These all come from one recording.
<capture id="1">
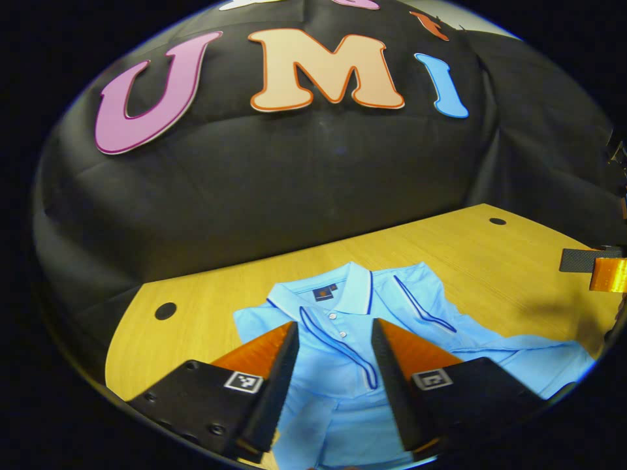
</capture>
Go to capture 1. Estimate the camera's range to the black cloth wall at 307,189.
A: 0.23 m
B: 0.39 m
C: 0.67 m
B
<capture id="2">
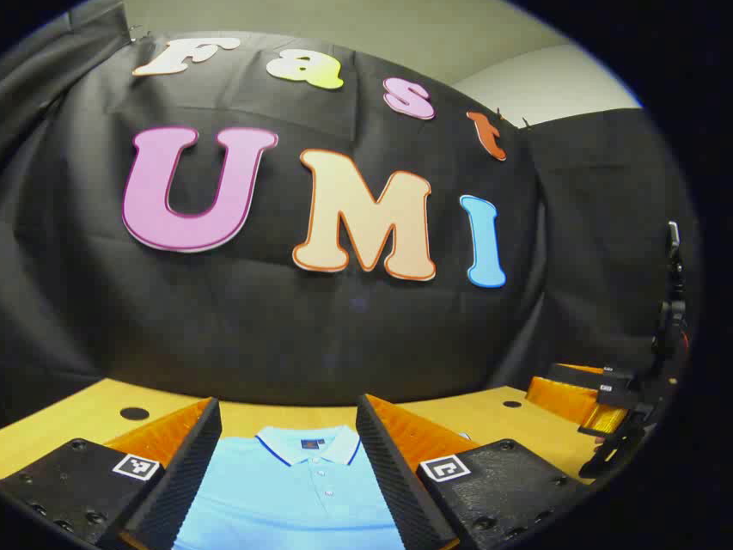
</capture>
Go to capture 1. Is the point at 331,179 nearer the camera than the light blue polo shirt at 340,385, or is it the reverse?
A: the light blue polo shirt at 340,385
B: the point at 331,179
A
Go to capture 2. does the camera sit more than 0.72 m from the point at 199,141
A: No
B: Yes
A
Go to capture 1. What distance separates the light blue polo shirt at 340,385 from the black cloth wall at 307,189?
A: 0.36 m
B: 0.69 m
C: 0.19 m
A
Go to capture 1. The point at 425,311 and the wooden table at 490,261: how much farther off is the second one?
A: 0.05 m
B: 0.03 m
A
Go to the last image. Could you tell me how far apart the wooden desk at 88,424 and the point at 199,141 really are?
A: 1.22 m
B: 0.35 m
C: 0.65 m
C
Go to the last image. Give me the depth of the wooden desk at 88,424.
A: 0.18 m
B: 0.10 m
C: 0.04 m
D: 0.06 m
A
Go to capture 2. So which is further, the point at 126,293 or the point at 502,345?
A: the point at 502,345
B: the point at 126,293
A
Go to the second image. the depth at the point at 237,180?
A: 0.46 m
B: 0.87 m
A
